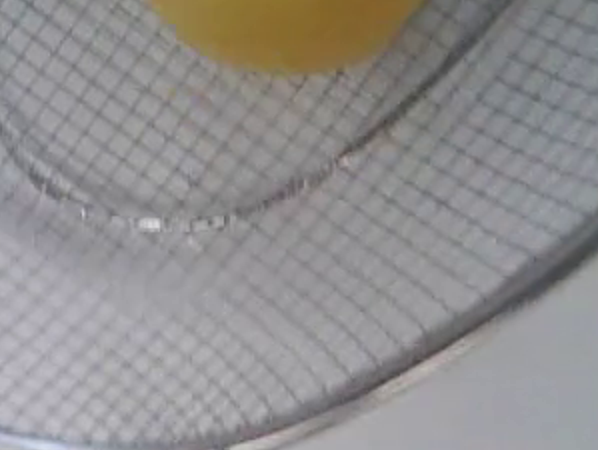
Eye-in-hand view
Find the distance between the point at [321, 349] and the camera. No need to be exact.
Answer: 0.27 metres.
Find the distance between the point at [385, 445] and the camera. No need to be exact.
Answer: 0.27 metres.
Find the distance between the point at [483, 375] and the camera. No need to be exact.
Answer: 0.27 metres.
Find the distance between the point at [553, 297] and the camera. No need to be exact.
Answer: 0.26 metres.
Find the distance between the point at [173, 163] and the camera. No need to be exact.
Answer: 0.26 metres.
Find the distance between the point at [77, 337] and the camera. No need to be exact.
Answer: 0.27 metres.
